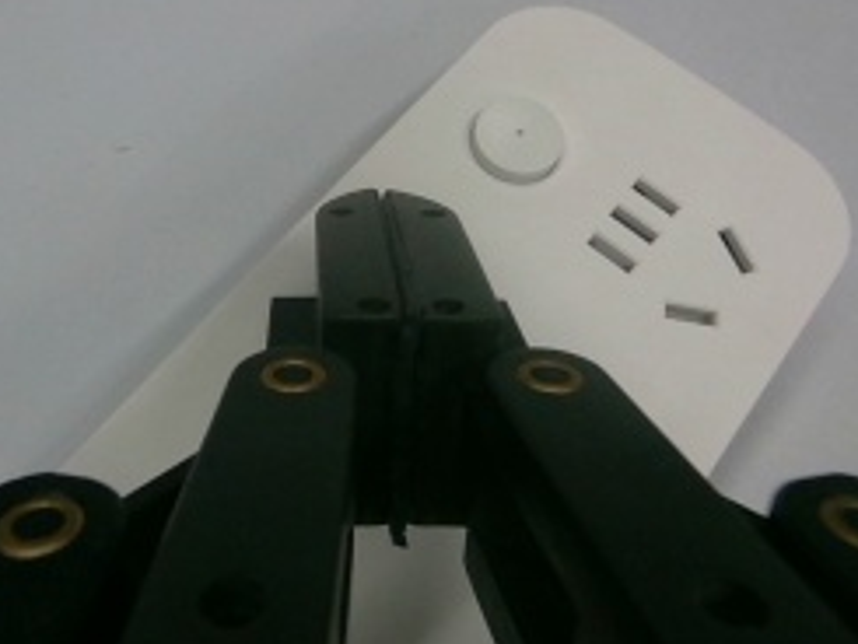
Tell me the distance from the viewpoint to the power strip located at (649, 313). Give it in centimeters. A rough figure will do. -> ~11 cm
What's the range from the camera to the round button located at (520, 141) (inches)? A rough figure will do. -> ~5 in
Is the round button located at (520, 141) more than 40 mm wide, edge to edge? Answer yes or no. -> No
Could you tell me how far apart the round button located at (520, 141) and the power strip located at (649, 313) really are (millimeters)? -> ~34 mm
